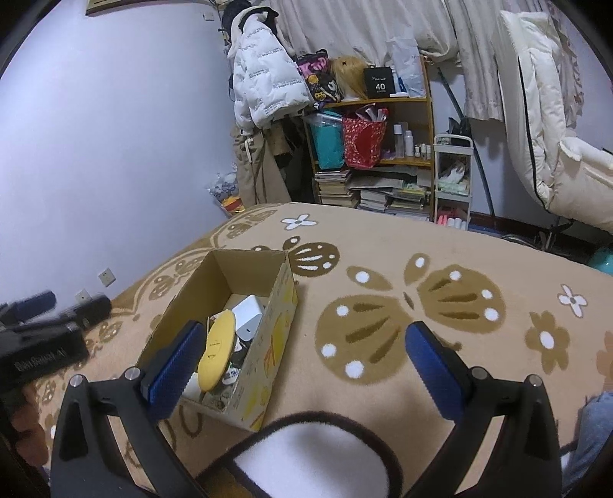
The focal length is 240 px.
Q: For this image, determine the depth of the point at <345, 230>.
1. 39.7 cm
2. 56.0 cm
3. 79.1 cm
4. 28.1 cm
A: 2. 56.0 cm
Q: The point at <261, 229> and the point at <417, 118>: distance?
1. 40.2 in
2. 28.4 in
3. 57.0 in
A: 1. 40.2 in
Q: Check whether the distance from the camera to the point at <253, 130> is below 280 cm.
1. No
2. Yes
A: 2. Yes
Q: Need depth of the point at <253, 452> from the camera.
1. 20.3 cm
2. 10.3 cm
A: 1. 20.3 cm
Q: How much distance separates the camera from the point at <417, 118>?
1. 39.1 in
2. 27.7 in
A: 1. 39.1 in
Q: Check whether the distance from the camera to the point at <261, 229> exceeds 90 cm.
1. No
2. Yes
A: 1. No
